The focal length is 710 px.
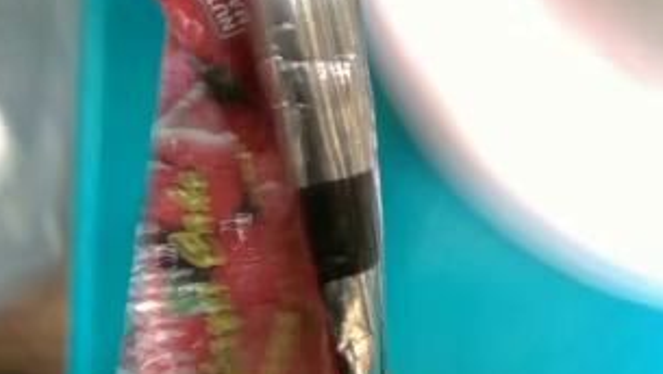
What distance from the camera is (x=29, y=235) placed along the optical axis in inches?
6.96

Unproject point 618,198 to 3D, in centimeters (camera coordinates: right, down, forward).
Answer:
(6.3, 0.3, 15.2)

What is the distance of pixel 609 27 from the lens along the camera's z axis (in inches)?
6.15

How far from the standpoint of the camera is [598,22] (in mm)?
157

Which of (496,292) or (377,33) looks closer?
(377,33)

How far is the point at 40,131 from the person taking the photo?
178 mm

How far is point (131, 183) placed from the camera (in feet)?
0.547

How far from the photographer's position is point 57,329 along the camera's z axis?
0.590ft

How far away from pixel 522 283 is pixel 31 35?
0.442 feet

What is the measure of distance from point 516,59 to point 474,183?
0.032 m

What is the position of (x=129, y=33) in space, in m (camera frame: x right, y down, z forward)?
(-0.047, -0.036, 0.166)

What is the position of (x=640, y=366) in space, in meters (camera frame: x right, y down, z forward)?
(0.073, 0.043, 0.164)

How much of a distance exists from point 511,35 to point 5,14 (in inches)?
4.86

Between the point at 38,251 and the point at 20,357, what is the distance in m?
0.028

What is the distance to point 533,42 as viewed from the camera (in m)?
0.154

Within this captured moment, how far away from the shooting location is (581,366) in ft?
0.543

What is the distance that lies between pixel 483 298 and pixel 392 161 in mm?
39

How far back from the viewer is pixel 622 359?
6.47 inches

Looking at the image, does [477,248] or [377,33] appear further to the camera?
[477,248]

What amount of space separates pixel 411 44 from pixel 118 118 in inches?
2.75
